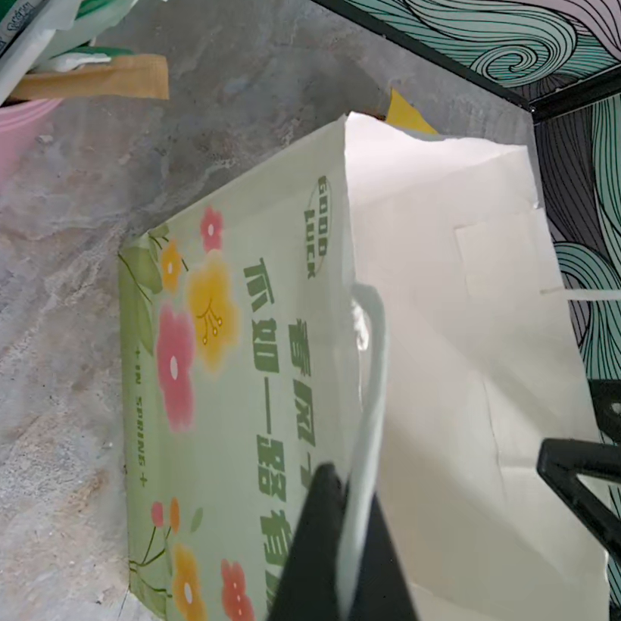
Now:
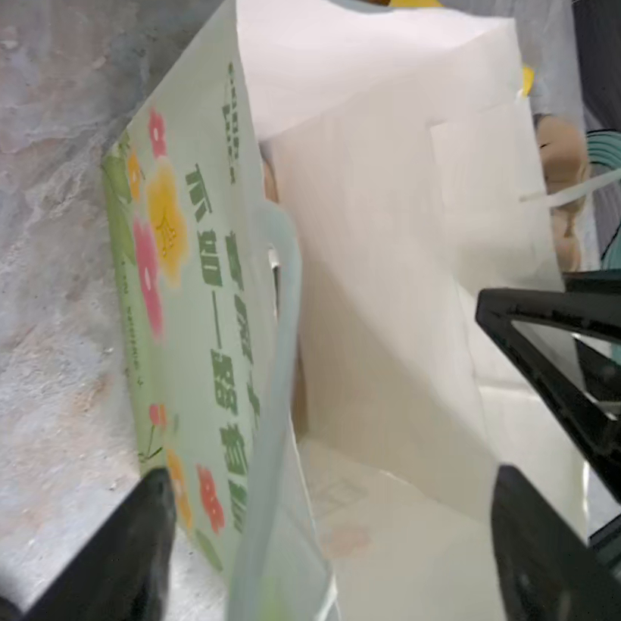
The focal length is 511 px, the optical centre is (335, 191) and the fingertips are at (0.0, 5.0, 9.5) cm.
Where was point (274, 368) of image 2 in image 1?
[352, 441]
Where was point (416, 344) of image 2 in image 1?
[433, 426]
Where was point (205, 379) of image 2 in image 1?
[246, 466]
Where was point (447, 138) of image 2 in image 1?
[471, 239]
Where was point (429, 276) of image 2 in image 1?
[450, 362]
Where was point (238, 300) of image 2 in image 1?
[300, 385]
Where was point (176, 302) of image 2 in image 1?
[212, 390]
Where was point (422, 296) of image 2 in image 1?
[442, 381]
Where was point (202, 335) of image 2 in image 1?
[246, 421]
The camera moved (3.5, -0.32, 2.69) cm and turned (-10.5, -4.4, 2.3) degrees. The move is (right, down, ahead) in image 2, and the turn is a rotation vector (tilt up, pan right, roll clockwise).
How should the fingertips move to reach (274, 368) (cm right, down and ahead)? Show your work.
Same point in image 1: (352, 441)
Lens distortion: small
Without the rotation = (352, 441) rotated by (10.5, 4.4, -2.3) degrees = (397, 333)
Shift in x = 397 - 274 = 123 px
Pixels from centre = 397 - 335 = 62 px
Depth = (focal length × move right - pixels from centre × move ahead) / shift = (511 × 3.5 - 62 × 2.69) / 123 = (1788.5 - 166.78) / 123 = 1621.72 / 123 = 13.2 cm
Right of the camera ≈ -1.6 cm
Down from the camera ≈ 4.3 cm
Offset = (right, down, depth) - fingertips = (-1.6, 4.3, 13.2) - (0.0, 5.0, 9.5) = (-1.6, -0.7, 3.7) cm
Would the fingertips close on that exact spot? no
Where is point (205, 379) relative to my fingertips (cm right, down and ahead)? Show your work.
Same point in image 1: (246, 466)
Lens distortion: small
Without the rotation = (246, 466) rotated by (10.5, 4.4, -2.3) degrees = (300, 355)
Shift in x = 300 - 205 = 95 px
Pixels from centre = 300 - 335 = -35 px
Depth = (focal length × move right - pixels from centre × move ahead) / shift = (511 × 3.5 - (-35) × 2.69) / 95 = (1788.5 - (-94.15)) / 95 = 1882.65 / 95 = 19.8 cm
Right of the camera ≈ -5.0 cm
Down from the camera ≈ 6.8 cm
Offset = (right, down, depth) - fingertips = (-5.0, 6.8, 19.8) - (0.0, 5.0, 9.5) = (-5.0, 1.8, 10.3) cm
Would the fingertips close on that exact spot? no
